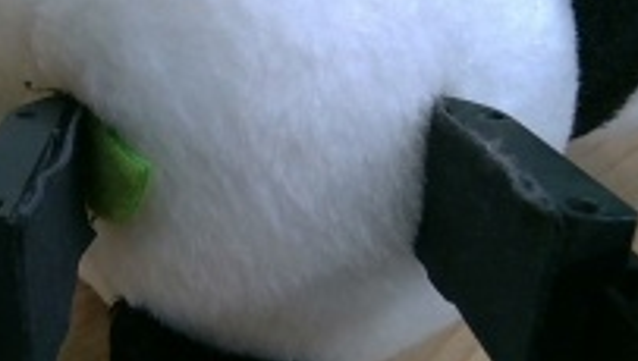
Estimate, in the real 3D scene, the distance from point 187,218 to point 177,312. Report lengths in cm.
approx 2.1 cm

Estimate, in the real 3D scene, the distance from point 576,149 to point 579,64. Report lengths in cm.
approx 14.1 cm

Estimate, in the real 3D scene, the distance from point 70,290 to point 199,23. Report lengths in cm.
approx 4.1 cm

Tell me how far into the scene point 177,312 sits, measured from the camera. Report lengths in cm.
Somewhere near 11.0 cm.

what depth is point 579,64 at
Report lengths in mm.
I'd estimate 134 mm.

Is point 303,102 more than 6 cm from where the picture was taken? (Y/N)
Y

